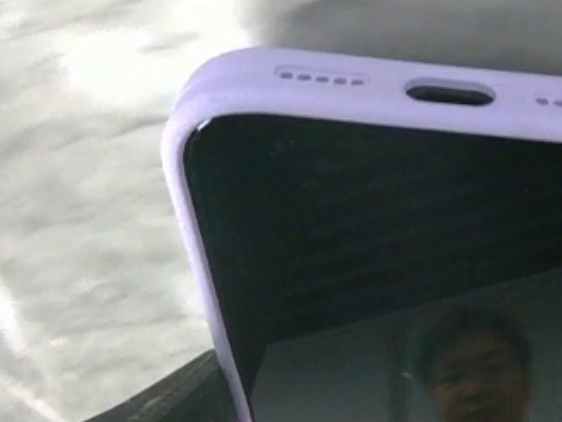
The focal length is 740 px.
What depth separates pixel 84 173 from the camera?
0.499ft

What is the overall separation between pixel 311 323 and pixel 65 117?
0.057 meters

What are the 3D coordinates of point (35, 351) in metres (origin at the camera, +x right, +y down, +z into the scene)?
(-0.062, 0.037, 0.208)

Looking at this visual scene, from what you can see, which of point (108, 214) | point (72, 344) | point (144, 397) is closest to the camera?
point (144, 397)

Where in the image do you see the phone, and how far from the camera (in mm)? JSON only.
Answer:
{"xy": [436, 260], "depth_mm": 110}

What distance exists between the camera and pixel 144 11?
0.397ft

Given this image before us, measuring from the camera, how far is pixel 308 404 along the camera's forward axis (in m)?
0.140

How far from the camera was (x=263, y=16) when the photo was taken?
4.48 inches

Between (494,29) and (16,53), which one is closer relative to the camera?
(494,29)

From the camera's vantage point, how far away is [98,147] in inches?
5.74

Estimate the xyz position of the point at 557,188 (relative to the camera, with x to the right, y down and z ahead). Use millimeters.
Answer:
(37, -3, 96)

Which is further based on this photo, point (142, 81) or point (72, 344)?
point (72, 344)

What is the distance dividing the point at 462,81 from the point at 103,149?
0.075 metres

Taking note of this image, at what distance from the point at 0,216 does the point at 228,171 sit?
0.082m

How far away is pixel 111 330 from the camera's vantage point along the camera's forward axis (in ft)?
0.618

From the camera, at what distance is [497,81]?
9.4cm

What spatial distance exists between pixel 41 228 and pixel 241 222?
0.071 m

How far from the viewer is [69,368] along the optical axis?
208mm
